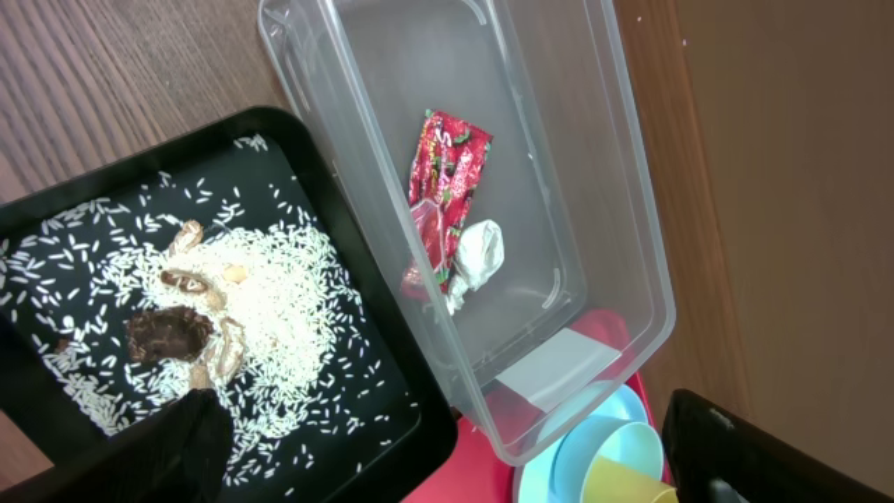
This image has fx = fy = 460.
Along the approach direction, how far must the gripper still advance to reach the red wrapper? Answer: 264 millimeters
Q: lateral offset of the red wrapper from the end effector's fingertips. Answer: 5 millimeters to the right
